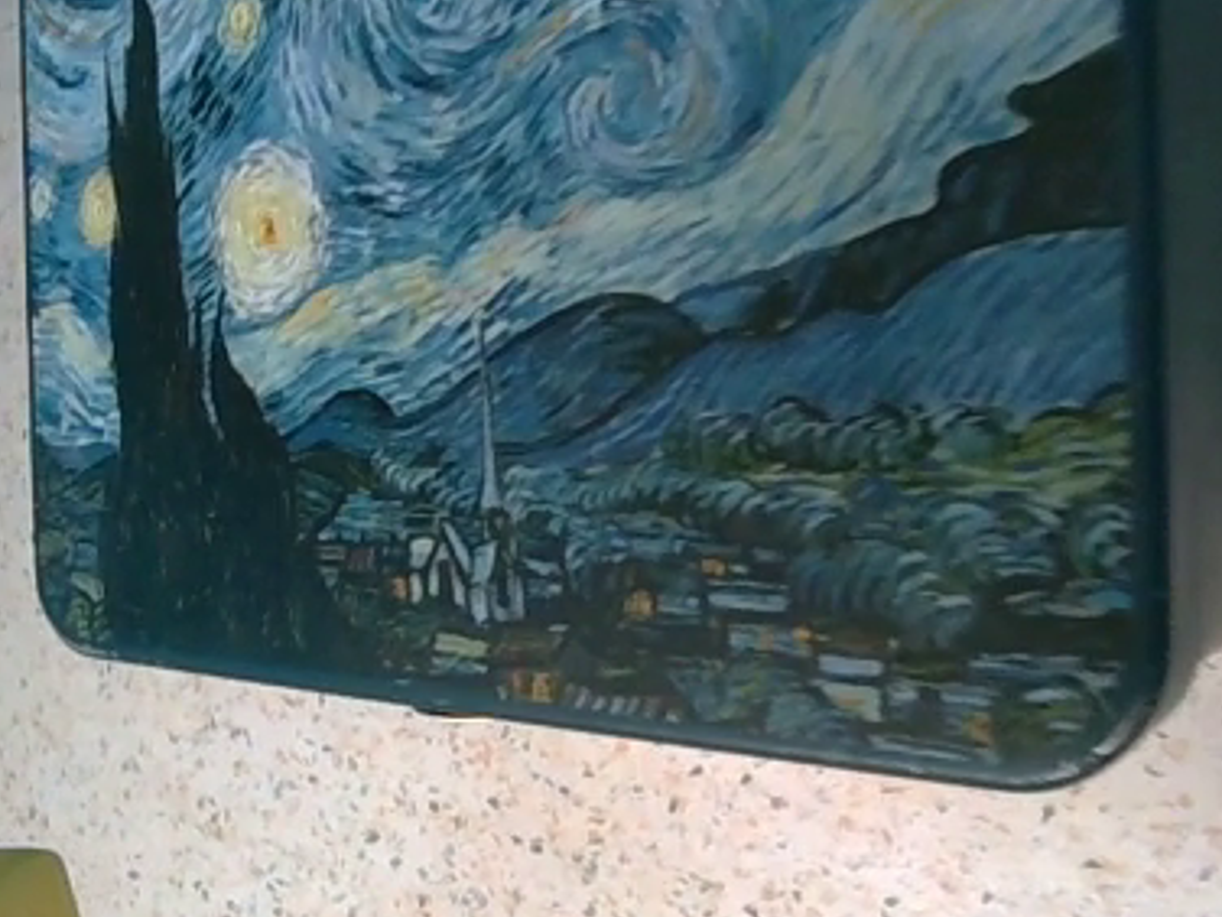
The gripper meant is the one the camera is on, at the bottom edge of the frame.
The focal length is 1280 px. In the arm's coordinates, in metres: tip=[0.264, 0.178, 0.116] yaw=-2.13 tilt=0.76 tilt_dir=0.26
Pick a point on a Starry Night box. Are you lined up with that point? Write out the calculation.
Starry Night box: at (654, 115)
Spot straight below the gripper: (875, 809)
Offset right in the picture ≈ -0.022 m
Offset up in the picture ≈ 0.070 m
Picture right, in the arm's axes = (cos(yaw), sin(yaw)) = (cos(-2.13), sin(-2.13)) = (-0.531, -0.848)
Picture up, in the arm's axes = (-sin(yaw), cos(yaw)) = (0.848, -0.531)
Move = offset right · picture right + offset up · picture up = -0.022 · (-0.531, -0.848) + 0.070 · (0.848, -0.531) = (0.071, -0.019) m
New position = tip + move = (0.264, 0.178) + (0.071, -0.019) = (0.335, 0.159) m
Distance to move = √(0.071² + (-0.019)²) = 0.073 m
Lined up (within 0.02 m)? 0.073 ≥ 0.02, so no
